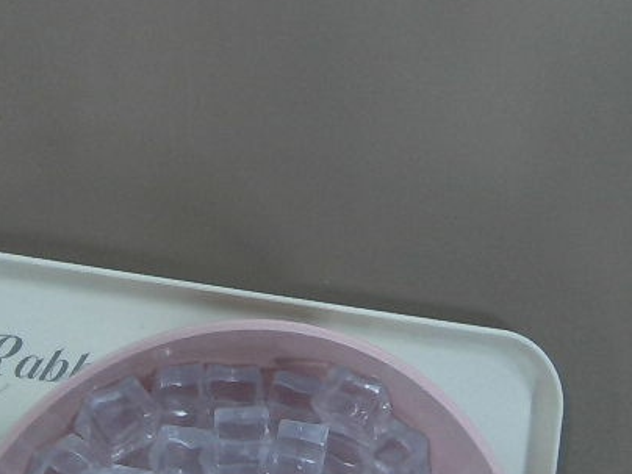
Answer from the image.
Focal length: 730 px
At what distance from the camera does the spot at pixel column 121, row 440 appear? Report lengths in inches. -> The depth is 10.9 inches.
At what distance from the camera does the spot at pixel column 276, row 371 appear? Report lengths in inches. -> The depth is 12.1 inches.
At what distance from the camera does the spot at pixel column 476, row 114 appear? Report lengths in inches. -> The depth is 14.4 inches.
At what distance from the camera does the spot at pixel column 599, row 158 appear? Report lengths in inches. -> The depth is 14.9 inches.
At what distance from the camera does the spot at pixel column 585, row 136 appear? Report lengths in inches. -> The depth is 14.8 inches.
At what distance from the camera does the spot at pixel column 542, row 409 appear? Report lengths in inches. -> The depth is 14.3 inches.
